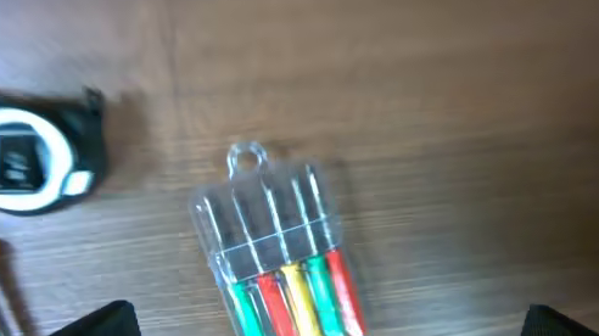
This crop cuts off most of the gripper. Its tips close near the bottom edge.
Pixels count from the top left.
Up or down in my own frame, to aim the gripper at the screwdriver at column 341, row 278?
Down

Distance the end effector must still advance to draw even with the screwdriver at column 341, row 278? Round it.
About 12 centimeters

